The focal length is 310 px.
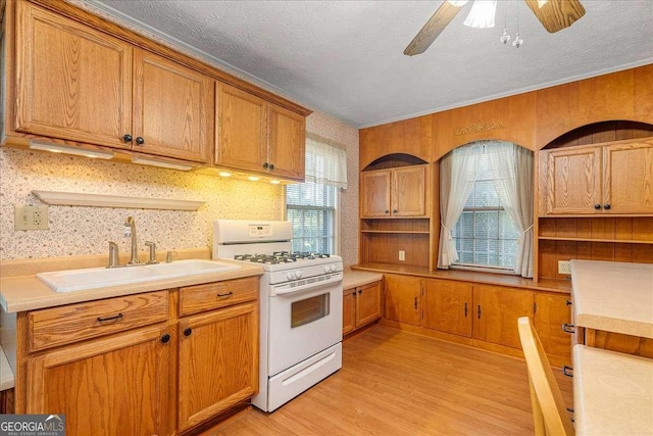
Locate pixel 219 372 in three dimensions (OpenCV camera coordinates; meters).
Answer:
(-0.62, 0.89, 1.80)

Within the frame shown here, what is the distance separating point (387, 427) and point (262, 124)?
2.24 m

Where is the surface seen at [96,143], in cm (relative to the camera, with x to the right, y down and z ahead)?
(-119, -39, 162)

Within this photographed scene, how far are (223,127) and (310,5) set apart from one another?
0.94 meters

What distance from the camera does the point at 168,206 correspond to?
2191 mm

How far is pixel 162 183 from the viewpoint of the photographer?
219cm

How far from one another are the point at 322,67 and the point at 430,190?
181cm

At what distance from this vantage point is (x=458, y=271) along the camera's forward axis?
353cm

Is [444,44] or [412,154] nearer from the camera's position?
[444,44]

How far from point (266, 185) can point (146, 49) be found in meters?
1.40

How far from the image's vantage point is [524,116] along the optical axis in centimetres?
296

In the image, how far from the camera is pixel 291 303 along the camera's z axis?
2.12 m

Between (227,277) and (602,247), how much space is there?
3.24m

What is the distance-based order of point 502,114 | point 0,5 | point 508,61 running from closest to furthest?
1. point 0,5
2. point 508,61
3. point 502,114

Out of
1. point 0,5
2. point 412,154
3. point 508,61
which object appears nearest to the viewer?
point 0,5

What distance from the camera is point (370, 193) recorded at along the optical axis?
4.01 meters

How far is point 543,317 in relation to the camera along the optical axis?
2680 mm

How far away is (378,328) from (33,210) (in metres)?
3.13

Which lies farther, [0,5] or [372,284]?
[372,284]

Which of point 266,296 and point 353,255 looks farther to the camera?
point 353,255

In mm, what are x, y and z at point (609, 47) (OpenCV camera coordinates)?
(2042, -1229, 2246)

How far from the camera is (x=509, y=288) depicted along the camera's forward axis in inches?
112

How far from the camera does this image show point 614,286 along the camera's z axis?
1404 millimetres
